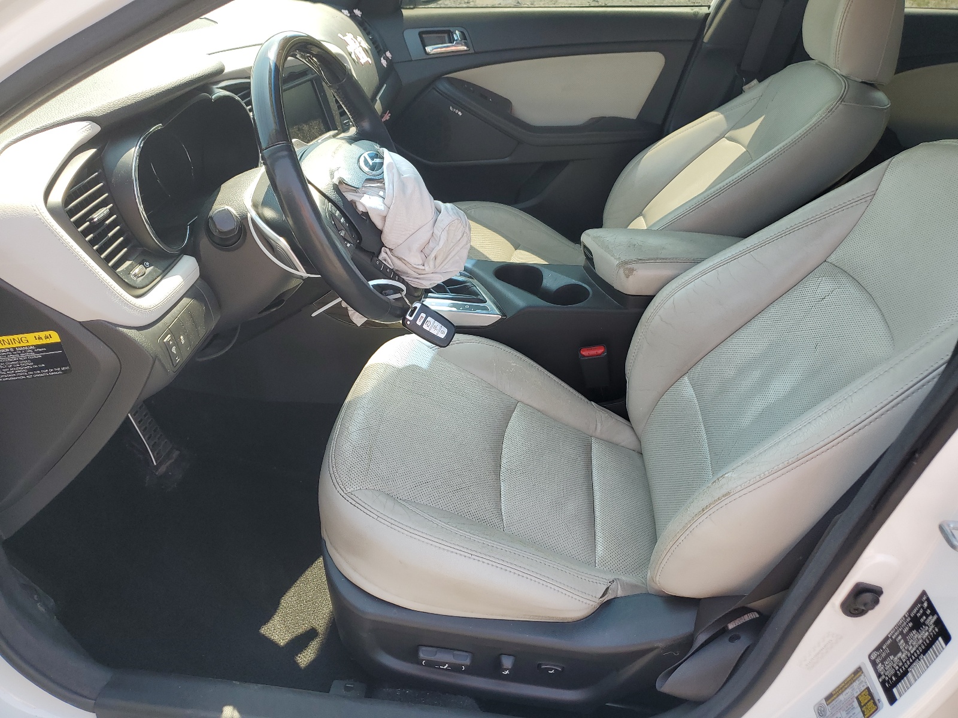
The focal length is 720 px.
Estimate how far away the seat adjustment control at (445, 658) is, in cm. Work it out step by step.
Opposite edges: (417, 654), (471, 662)
Physical size ~ 7.3 cm
Size in pixels = sqrt((471 - 417)**2 + (662 - 654)**2) = 55 px
Depth = focal length * physical size / size in pixels = 720 * 7.3 / 55 = 95.6 cm
